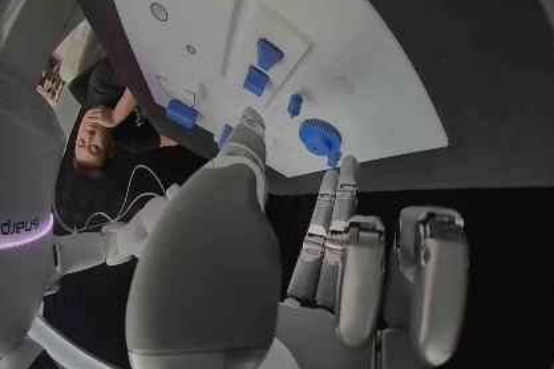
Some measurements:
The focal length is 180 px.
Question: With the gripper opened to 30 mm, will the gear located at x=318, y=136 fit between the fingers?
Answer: no

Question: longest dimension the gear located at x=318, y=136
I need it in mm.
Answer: The span of the gear located at x=318, y=136 along its longest direction is 66 mm.

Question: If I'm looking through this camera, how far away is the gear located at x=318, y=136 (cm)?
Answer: The z-distance from the camera to the gear located at x=318, y=136 is 22.7 cm.

